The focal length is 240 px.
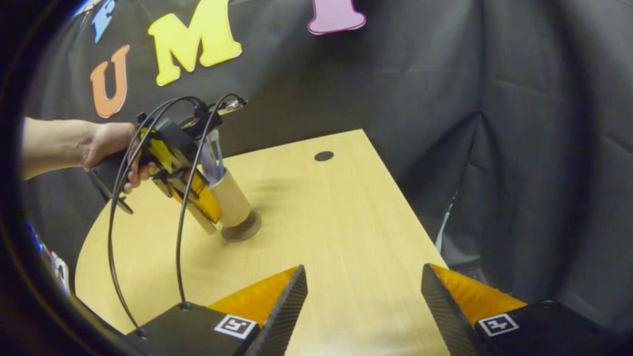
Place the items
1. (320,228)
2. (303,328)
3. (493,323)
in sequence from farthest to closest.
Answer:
(320,228)
(303,328)
(493,323)

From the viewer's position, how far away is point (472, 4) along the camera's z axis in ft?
1.251

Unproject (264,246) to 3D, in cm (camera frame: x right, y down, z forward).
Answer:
(-10.2, 14.3, 41.4)

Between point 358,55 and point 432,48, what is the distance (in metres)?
0.220

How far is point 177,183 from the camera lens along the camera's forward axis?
1.029 feet

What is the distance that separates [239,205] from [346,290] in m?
0.244

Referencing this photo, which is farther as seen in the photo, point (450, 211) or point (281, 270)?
point (450, 211)

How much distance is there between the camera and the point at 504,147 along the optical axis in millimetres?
511

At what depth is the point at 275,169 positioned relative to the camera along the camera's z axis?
654mm

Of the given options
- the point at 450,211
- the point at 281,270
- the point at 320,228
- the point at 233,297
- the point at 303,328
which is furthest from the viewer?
the point at 450,211

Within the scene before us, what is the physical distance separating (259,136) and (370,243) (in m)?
0.570

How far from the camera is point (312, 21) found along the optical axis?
0.526 m

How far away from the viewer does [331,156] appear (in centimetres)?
64.8

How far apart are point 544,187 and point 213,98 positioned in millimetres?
1031

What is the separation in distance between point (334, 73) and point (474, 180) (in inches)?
25.61

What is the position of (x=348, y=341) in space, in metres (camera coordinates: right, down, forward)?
(0.025, 0.236, 0.226)

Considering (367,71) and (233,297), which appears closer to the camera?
(233,297)

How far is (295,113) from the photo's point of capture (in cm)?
72.1

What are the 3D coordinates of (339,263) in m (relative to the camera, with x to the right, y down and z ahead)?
(0.031, 0.152, 0.345)

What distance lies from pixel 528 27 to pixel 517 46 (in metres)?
0.073

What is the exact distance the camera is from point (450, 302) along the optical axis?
0.083 metres

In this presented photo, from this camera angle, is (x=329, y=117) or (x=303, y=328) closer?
(x=303, y=328)

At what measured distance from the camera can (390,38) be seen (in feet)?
1.762
